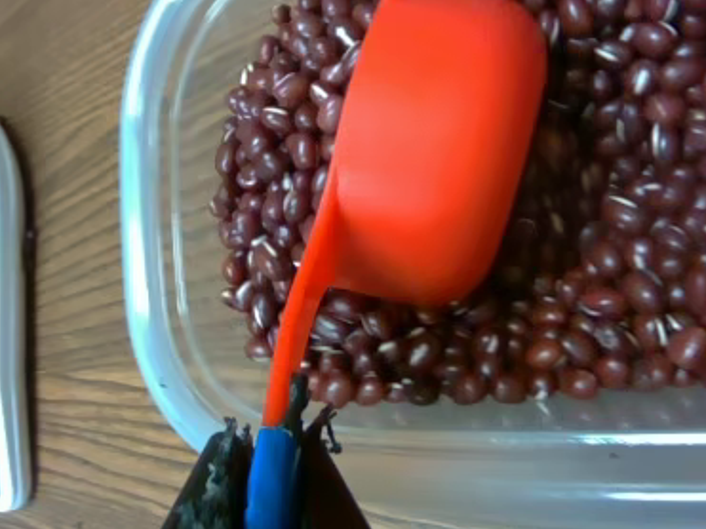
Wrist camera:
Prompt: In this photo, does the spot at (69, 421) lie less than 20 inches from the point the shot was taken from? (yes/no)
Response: Yes.

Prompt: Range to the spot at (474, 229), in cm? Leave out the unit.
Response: 10.6

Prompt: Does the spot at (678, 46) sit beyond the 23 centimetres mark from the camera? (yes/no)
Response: No.

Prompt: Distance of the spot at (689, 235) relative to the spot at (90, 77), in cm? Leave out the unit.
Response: 27.1

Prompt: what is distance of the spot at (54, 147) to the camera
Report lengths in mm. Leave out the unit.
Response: 304

